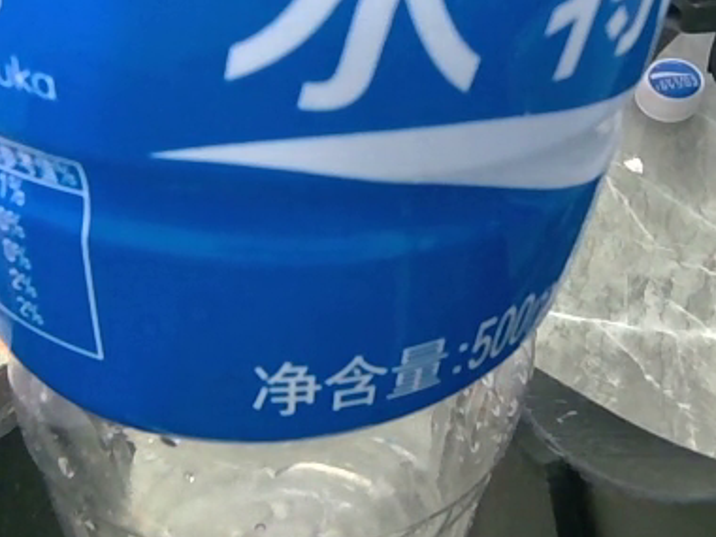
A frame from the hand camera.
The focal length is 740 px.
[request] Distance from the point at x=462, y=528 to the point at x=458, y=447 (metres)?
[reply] My estimate is 0.023 m.
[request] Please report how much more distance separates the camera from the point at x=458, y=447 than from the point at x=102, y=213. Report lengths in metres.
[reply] Something like 0.026 m.
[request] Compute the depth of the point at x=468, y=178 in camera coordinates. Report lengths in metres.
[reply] Somewhere near 0.053 m.
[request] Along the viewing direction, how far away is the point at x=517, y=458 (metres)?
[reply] I'd estimate 0.085 m.
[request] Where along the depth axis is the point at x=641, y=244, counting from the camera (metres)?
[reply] Around 0.345 m.
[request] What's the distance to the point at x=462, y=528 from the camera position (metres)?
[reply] 0.094 m, roughly.
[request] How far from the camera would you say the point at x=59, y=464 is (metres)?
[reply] About 0.077 m from the camera.
